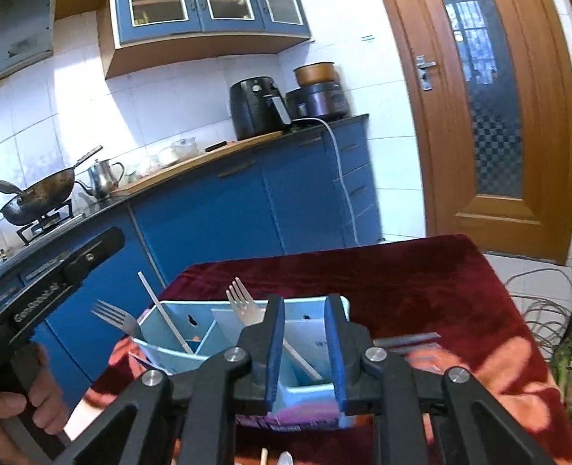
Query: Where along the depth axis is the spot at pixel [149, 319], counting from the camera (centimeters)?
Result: The spot at pixel [149, 319] sits about 24.1 centimeters away.
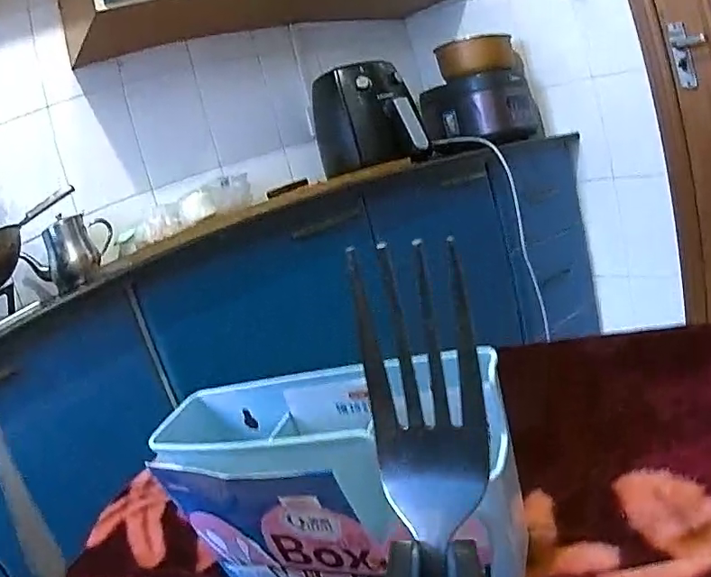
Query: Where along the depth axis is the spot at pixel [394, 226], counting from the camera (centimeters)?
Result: The spot at pixel [394, 226] sits about 109.6 centimeters away.
